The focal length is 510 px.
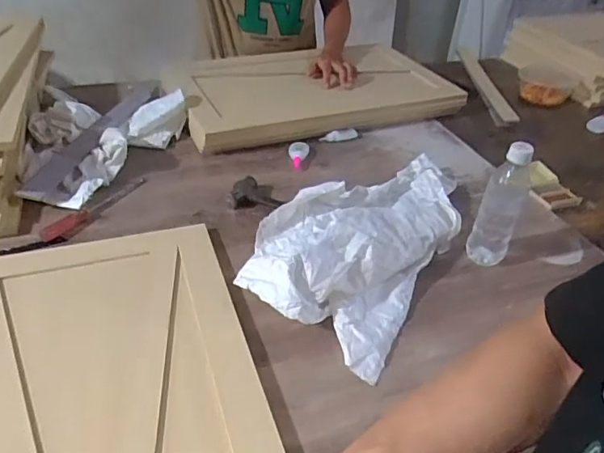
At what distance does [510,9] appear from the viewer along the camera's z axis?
217.3 centimetres

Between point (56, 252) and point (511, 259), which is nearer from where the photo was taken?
point (56, 252)

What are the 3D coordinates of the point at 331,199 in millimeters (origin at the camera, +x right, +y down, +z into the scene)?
(51, -46, 872)

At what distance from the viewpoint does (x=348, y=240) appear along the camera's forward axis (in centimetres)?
71.2

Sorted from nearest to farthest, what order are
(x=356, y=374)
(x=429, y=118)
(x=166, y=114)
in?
(x=356, y=374)
(x=166, y=114)
(x=429, y=118)

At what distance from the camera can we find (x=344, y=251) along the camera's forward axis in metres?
0.708

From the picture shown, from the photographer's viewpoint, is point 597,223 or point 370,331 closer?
point 370,331

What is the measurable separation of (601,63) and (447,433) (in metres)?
1.252

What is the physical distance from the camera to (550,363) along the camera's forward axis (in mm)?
366

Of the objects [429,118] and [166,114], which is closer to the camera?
[166,114]

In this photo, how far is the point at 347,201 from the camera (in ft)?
2.994

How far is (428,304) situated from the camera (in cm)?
73.2

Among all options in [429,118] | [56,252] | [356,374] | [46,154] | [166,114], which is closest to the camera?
[356,374]

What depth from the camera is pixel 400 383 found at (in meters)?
0.612

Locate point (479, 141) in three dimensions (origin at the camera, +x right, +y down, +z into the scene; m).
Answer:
(0.407, -0.194, 1.166)

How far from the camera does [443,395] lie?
0.387m

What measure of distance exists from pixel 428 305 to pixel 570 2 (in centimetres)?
204.9

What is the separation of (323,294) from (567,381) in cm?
34.0

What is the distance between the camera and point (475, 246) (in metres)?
0.813

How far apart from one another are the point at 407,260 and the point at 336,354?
18.1 centimetres

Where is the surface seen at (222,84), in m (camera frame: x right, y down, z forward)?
(-0.189, -0.338, 1.213)

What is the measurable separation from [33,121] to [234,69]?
49.1cm

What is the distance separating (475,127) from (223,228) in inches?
27.43
